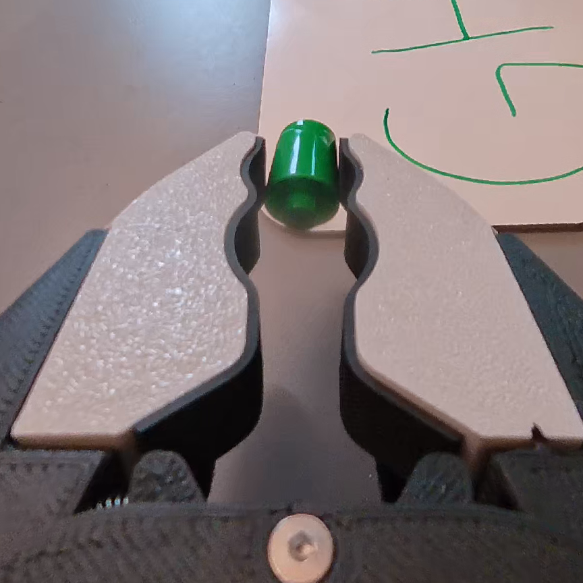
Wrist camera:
### I want to know how far the green marker cap at pixel (301, 175) is from the camera. A rough figure will do.
5 inches

### What's the distance between the surface at (302, 400) and the surface at (245, 108)? A rough figure will do.
5 inches

### quick check: the surface at (205, 480) or the surface at (11, 1) closer to cam?
the surface at (205, 480)

### Any idea how far the green marker cap at pixel (301, 175) is from the surface at (205, 480)? A rough figure will do.
3 inches

### For this image, determine the depth of the surface at (113, 127). A rough figure will do.
8 inches

